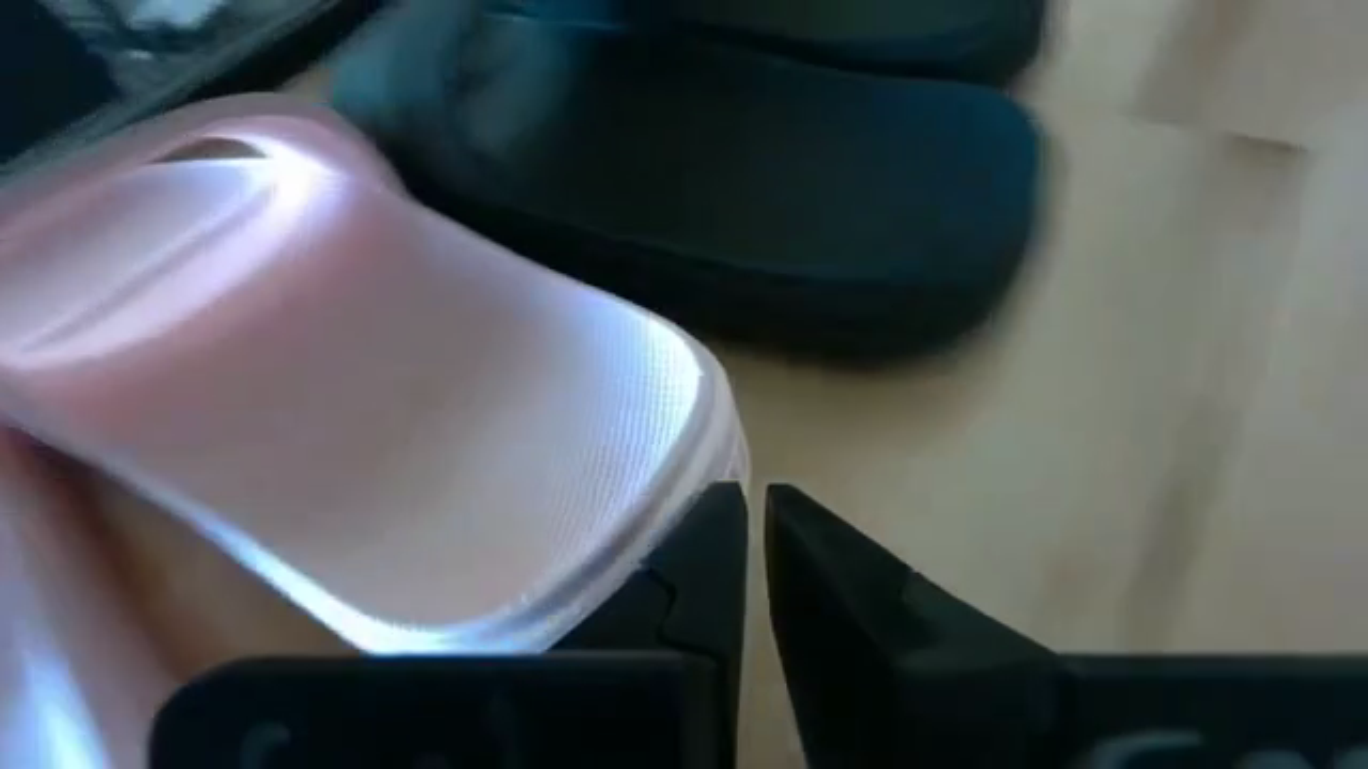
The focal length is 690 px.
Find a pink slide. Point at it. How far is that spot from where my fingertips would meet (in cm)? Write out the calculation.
Where the fingertips would meet: at (754, 511), depth ≈ 11.0 cm
Pink slide: at (430, 428), depth ≈ 13.6 cm
Forward = object depth - fingertip depth = 13.6 - 11.0 = 2.6 cm
Right of the fingertips ≈ -6.1 cm
Down from the fingertips ≈ -1.2 cm
Straight-line distance = √(forward² + right² + down²) = √(2.6² + (-6.1)² + (-1.2)²) = 6.7 cm
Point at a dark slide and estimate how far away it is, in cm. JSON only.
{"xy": [791, 199], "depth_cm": 16.3}
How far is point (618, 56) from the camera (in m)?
0.21
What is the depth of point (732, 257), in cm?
15.4
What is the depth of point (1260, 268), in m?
0.17
